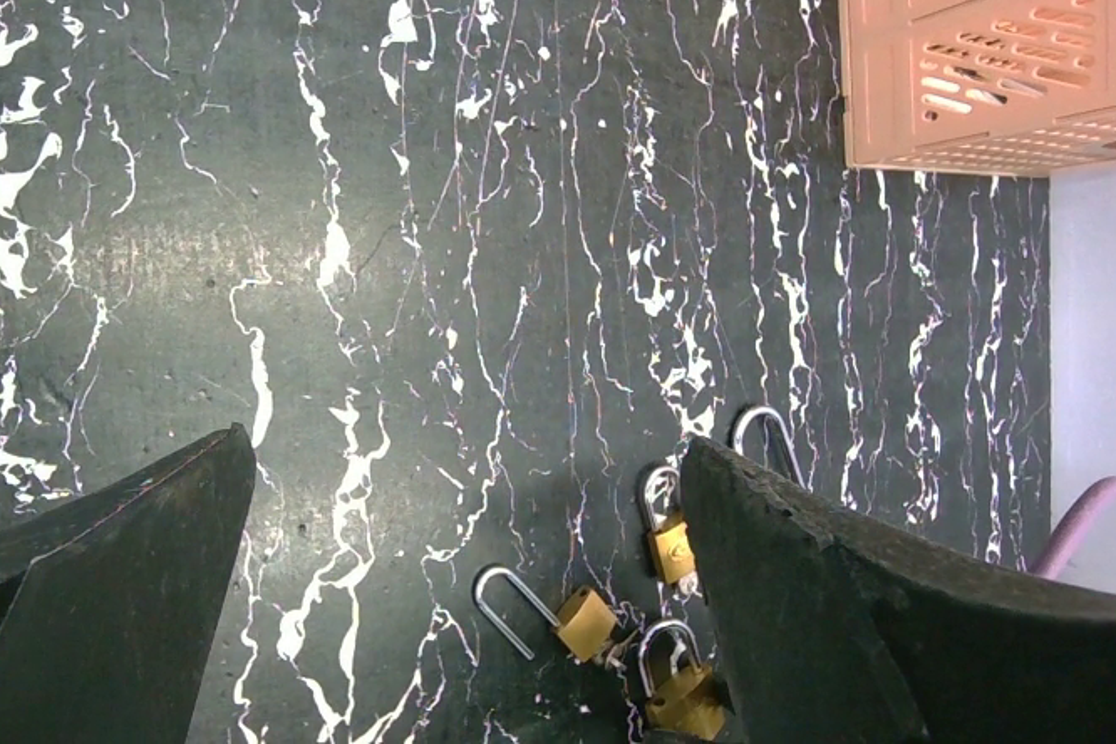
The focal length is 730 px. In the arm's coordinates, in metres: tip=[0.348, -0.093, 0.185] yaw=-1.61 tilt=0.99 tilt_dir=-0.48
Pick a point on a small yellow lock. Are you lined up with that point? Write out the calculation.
Small yellow lock: at (585, 619)
Going straight down, the gripper lands at: (238, 386)
Gap right in the image ≈ 0.172 m
Gap up in the image ≈ -0.126 m
Image right, in the arm's axes = (cos(yaw), sin(yaw)) = (cos(-1.61), sin(-1.61)) = (-0.039, -0.999)
Image up, in the arm's axes = (-sin(yaw), cos(yaw)) = (0.999, -0.039)
Move = gap right × image right + gap up × image up = 0.172 × (-0.039, -0.999) + (-0.126) × (0.999, -0.039) = (-0.133, -0.167) m
Target = tip + move = (0.348, -0.093) + (-0.133, -0.167) = (0.215, -0.260) m
Distance to move = √((-0.133)² + (-0.167)²) = 0.213 m
Lined up (within 0.02 m)? 0.213 ≥ 0.02, so no
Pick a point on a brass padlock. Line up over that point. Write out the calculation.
Brass padlock: at (684, 709)
Going straight down, the gripper lands at: (238, 386)
Gap right in the image ≈ 0.250 m
Gap up in the image ≈ -0.197 m
Image right, in the arm's axes = (cos(yaw), sin(yaw)) = (cos(-1.61), sin(-1.61)) = (-0.039, -0.999)
Image up, in the arm's axes = (-sin(yaw), cos(yaw)) = (0.999, -0.039)
Move = gap right × image right + gap up × image up = 0.250 × (-0.039, -0.999) + (-0.197) × (0.999, -0.039) = (-0.207, -0.242) m
Target = tip + move = (0.348, -0.093) + (-0.207, -0.242) = (0.141, -0.335) m
Distance to move = √((-0.207)² + (-0.242)²) = 0.318 m
Lined up already (within 0.02 m)? 0.318 ≥ 0.02, so no
